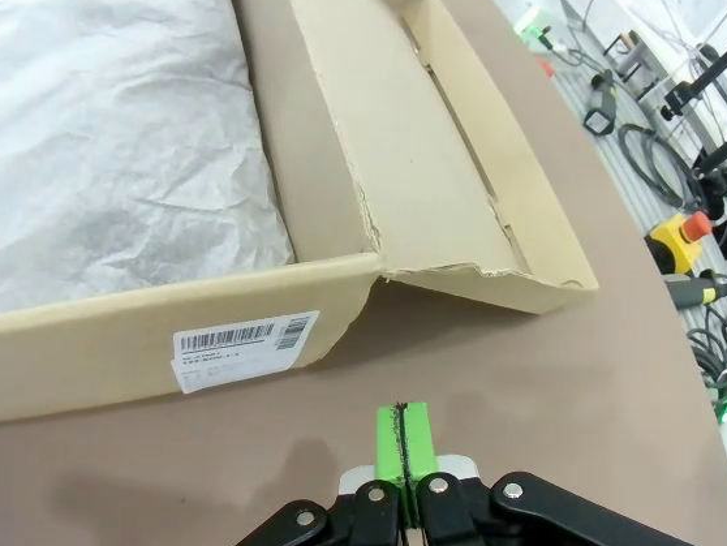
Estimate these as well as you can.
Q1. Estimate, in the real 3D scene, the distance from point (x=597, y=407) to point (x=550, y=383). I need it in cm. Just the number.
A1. 4.8

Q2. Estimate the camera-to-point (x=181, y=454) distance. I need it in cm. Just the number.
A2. 20.1

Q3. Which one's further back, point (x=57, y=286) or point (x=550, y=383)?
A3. point (x=550, y=383)

